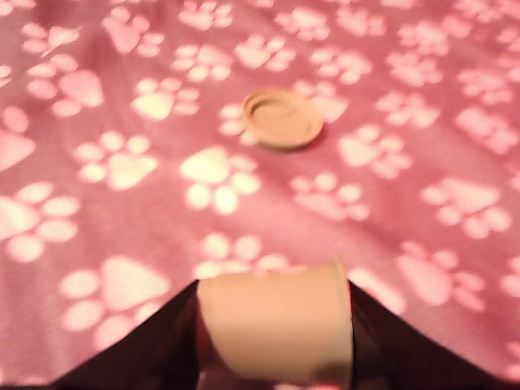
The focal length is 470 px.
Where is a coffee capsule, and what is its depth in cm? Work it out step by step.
Location: (275, 322)
Edges: (273, 271), (275, 383)
Span in pixels = √((275 − 273)² + (383 − 271)²) = 112 px
True span ≈ 2.7 cm
Depth = focal length × true span ÷ span in pixels = 470 × 2.7 ÷ 112 = 11.3 cm
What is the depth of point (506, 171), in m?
0.216
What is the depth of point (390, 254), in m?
0.171
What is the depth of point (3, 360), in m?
0.130
